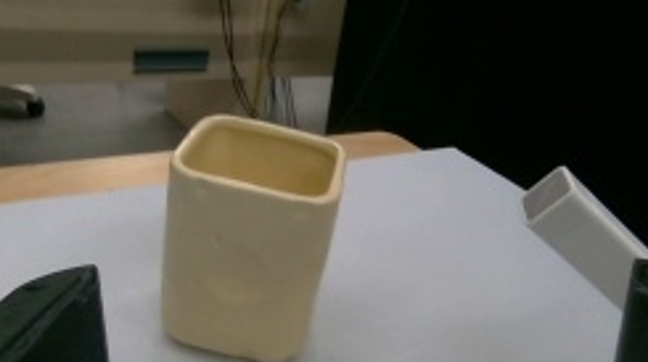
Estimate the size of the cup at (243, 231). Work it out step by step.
Real size ≈ 13.1 cm
Edges: (216, 353), (268, 124)
Size in pixels = √((268 − 216)² + (353 − 124)²) = 235 px
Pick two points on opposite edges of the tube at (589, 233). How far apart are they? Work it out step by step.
Real size ≈ 1.9 cm
Edges: (566, 257), (609, 214)
Size in pixels = √((609 − 566)² + (257 − 214)²) = 61 px
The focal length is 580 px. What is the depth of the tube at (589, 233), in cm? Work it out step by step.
Depth = focal length × real size / size in pixels = 580 × 1.9 / 61 = 18.1 cm
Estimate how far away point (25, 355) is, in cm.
6.9
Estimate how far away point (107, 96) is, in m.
2.258
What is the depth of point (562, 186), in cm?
18.8
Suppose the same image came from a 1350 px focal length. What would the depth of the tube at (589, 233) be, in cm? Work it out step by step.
Depth = focal length × real size / size in pixels = 1350 × 1.9 / 61 = 42.0 cm
